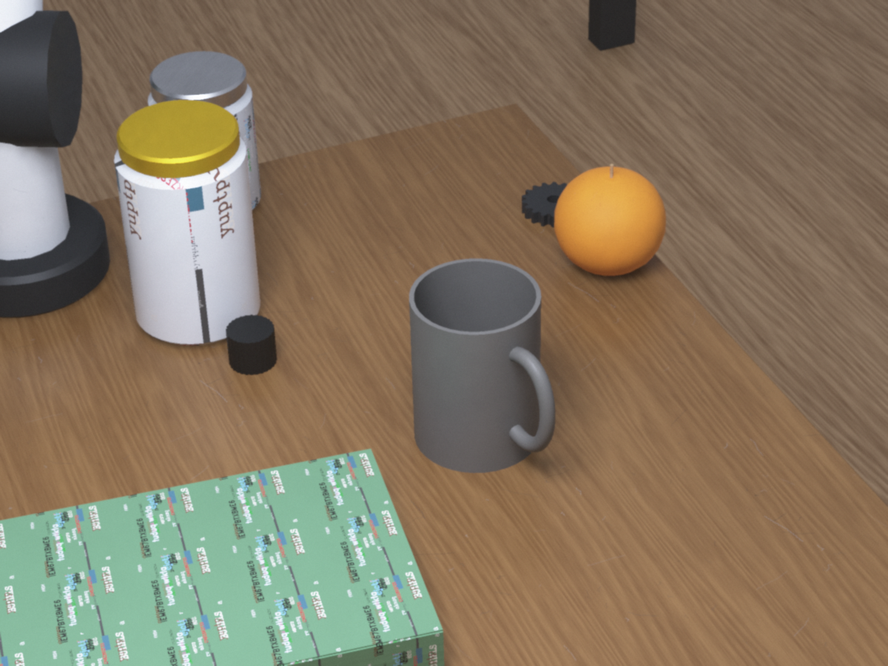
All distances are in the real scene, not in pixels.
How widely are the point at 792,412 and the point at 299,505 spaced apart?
34.0 cm

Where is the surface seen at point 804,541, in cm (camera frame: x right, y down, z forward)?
(21.9, 12.6, 122.4)

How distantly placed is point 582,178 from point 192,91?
0.288 meters

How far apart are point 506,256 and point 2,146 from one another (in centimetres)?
36.9

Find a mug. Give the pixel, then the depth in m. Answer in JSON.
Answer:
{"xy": [479, 370], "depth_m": 1.233}

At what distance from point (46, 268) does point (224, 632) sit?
393 mm

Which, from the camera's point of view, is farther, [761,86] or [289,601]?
[761,86]

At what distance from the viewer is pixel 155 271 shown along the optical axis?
1.359 m

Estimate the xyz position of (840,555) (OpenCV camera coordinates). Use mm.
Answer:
(238, 134, 1213)

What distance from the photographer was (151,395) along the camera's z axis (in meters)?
1.354

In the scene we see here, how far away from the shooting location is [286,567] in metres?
1.167

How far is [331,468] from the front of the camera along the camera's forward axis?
1.237 metres

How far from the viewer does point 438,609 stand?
1183mm

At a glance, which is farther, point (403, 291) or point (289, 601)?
point (403, 291)

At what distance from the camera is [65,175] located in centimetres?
326.7

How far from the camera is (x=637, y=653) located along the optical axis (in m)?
1.150

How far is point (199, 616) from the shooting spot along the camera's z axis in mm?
1135

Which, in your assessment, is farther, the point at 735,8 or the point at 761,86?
the point at 735,8
